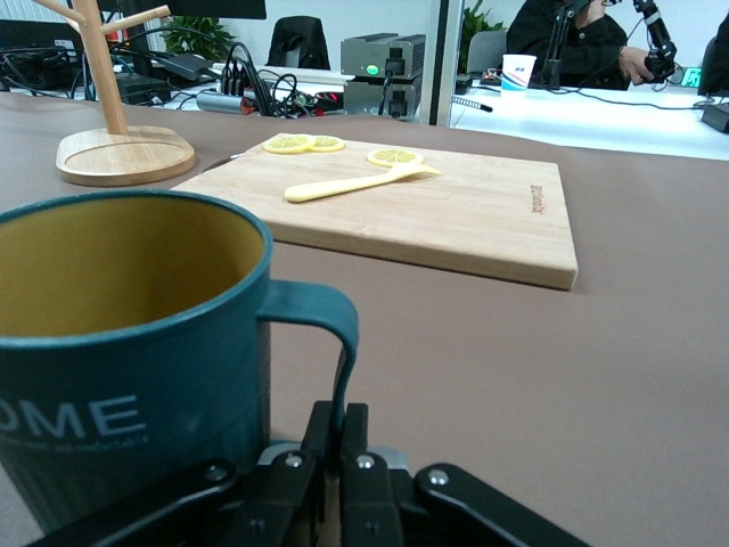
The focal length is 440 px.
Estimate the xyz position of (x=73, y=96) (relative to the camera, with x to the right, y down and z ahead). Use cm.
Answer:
(-55.6, -34.4, 82.6)

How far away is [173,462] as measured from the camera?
0.095 metres

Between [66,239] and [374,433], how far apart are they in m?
0.133

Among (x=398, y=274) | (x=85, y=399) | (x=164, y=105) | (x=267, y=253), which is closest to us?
(x=85, y=399)

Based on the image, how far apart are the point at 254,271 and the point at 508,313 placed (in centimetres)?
20.1

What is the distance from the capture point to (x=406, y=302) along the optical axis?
272 mm

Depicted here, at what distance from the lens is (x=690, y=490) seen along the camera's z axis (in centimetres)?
16.9

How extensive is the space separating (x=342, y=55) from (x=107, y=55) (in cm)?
35.2

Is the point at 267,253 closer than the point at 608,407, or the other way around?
the point at 267,253

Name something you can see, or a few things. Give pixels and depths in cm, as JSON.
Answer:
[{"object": "cup", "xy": [113, 341], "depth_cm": 7.5}]

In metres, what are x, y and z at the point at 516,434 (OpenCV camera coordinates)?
(0.064, 0.067, 0.189)

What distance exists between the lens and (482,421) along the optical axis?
0.639 ft

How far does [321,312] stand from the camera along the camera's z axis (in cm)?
11.0

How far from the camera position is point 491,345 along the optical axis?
0.786 ft

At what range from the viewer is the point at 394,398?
0.205 metres

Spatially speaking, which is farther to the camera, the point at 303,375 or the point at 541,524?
the point at 303,375

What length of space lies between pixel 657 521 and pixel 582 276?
0.177m

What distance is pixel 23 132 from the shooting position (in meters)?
0.592
